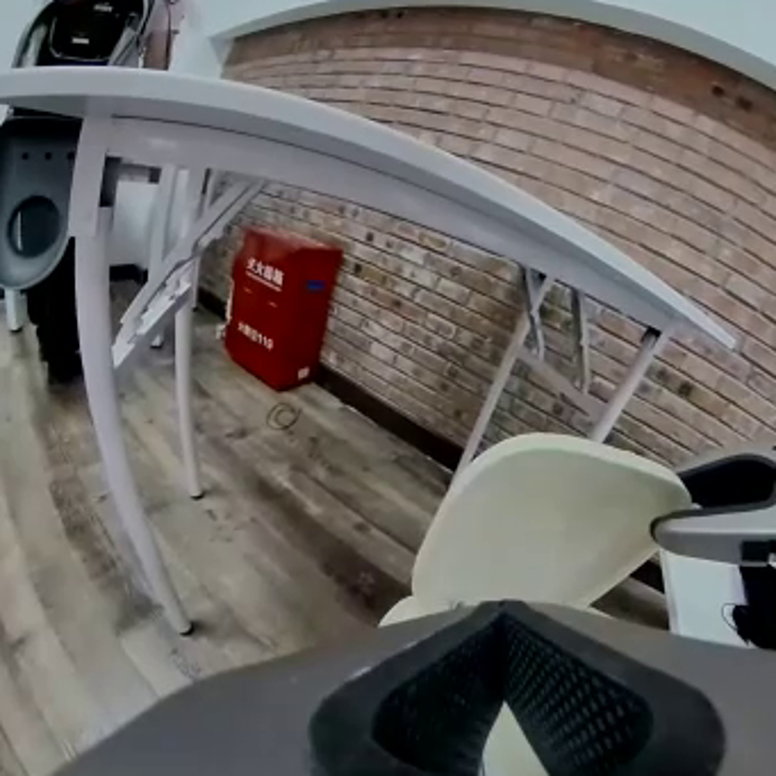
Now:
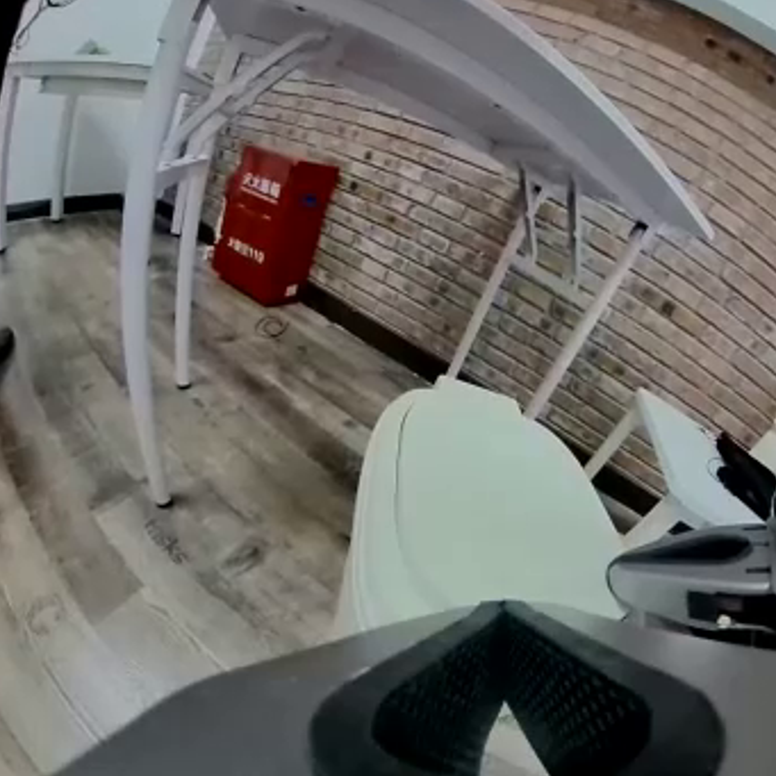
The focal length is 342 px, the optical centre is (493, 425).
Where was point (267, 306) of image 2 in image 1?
[279, 390]
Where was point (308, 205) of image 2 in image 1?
[313, 290]
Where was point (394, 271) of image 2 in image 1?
[403, 356]
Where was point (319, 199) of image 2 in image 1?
[324, 282]
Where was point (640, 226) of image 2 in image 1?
[651, 331]
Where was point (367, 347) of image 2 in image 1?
[380, 430]
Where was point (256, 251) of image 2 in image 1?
[264, 337]
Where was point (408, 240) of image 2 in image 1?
[414, 324]
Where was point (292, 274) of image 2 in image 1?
[302, 358]
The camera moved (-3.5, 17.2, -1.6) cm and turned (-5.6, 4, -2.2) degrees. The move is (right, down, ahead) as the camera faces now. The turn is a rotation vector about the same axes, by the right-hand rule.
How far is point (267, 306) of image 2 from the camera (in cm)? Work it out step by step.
Same point in image 1: (279, 390)
Lens distortion: too large to triangulate
Estimated depth ≈ 110.1 cm
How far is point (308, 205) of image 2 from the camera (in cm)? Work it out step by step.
Same point in image 1: (313, 290)
Lens distortion: too large to triangulate
Estimated depth ≈ 99.3 cm
